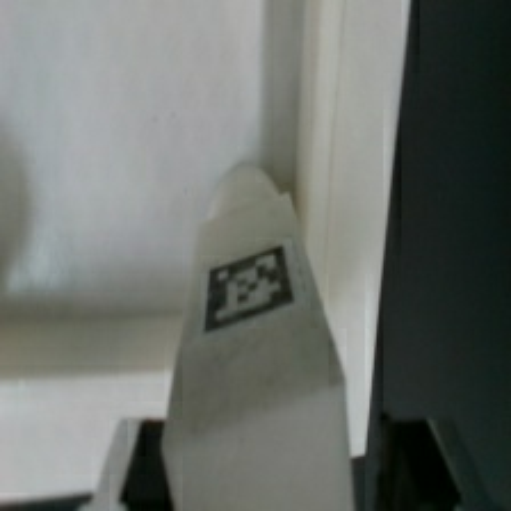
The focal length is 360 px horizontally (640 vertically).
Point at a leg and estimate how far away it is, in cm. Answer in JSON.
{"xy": [252, 297], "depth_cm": 8.4}
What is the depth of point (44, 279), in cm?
14.5
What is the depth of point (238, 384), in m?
0.067
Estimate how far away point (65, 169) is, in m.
0.137
